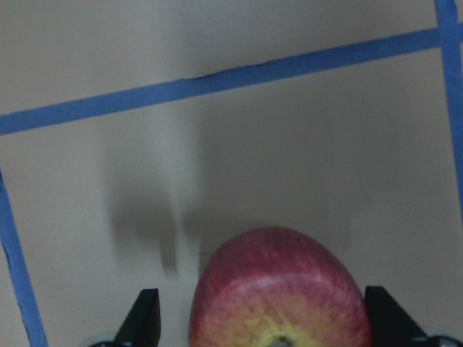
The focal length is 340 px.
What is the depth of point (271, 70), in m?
0.165
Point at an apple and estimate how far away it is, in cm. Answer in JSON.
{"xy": [272, 289], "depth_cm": 13.1}
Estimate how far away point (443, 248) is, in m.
0.177
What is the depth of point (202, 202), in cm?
17.1
